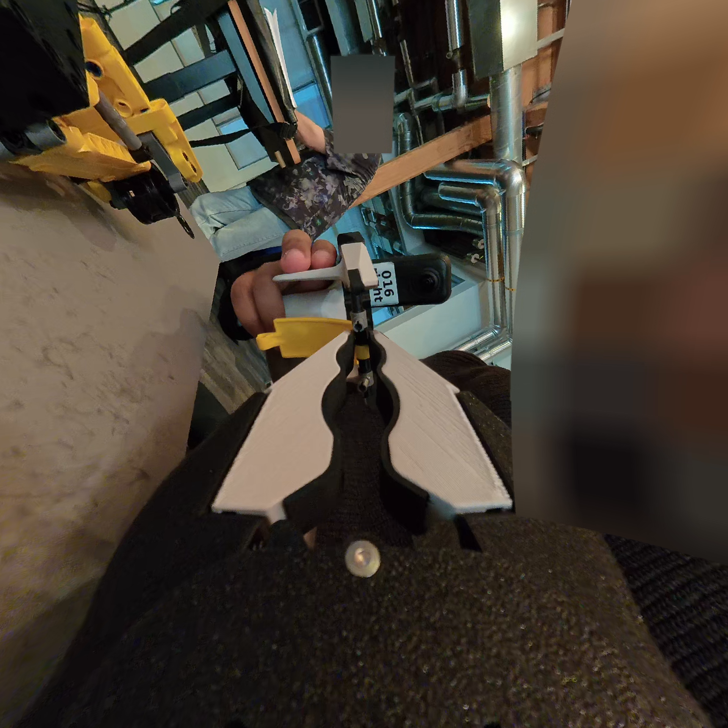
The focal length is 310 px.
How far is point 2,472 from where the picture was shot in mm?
77

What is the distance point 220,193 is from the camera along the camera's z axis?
1.65 meters

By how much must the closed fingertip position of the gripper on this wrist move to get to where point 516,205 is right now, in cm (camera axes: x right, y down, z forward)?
(113.5, -116.5, 211.8)

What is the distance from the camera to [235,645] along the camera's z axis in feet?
0.14

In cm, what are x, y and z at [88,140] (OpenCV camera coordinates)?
(-10.9, -8.8, 12.1)

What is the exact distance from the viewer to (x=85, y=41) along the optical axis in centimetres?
12.7

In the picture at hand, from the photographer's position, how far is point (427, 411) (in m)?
0.09

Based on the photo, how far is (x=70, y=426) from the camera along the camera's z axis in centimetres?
10.1

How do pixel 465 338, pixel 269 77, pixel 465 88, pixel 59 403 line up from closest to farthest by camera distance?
pixel 59 403
pixel 269 77
pixel 465 88
pixel 465 338

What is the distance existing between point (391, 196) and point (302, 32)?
126.72 inches

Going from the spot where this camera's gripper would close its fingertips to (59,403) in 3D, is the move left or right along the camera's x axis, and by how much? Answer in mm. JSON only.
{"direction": "left", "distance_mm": 101}

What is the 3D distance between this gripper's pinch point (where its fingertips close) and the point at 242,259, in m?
2.10

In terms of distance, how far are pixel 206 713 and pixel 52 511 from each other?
0.08m

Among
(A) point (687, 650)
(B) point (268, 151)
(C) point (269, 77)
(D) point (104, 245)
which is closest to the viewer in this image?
(A) point (687, 650)

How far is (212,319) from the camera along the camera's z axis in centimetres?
244.2

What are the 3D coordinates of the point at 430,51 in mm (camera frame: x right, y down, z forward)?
(694, -3236, 3165)

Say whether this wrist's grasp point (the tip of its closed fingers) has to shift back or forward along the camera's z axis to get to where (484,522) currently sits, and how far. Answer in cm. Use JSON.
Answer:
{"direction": "back", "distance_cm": 9.1}

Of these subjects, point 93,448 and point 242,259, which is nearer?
point 93,448

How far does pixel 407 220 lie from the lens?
3995 mm

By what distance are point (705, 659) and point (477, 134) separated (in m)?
3.36

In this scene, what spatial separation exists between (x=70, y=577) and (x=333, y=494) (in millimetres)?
74

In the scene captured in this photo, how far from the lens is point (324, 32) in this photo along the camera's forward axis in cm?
466.1

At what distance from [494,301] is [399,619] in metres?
3.34

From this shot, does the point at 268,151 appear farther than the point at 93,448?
Yes

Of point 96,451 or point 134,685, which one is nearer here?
point 134,685

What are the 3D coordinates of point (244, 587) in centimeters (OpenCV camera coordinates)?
(-1.9, 3.5, 4.8)

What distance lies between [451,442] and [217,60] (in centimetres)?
167.1
